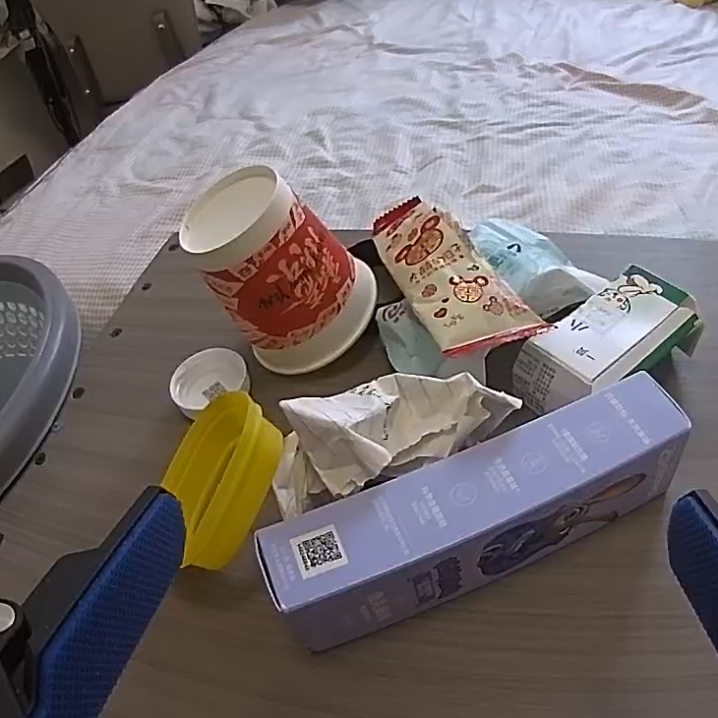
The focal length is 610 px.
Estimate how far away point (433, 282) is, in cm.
25.4
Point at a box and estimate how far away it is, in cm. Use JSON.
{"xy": [413, 542], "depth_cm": 17.7}
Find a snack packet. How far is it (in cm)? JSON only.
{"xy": [462, 302], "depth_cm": 24.3}
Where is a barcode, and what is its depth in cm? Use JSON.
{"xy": [320, 551], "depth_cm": 17.6}
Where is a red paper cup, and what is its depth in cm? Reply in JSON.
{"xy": [270, 263], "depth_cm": 24.6}
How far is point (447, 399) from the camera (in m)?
0.215
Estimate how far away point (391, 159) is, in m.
0.662
